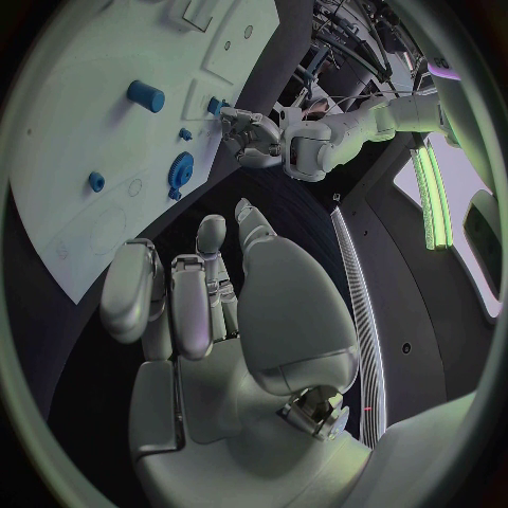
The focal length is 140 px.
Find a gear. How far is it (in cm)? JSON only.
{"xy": [181, 170], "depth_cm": 23.0}
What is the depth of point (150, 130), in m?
0.129
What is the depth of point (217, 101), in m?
0.185
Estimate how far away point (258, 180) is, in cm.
148.5
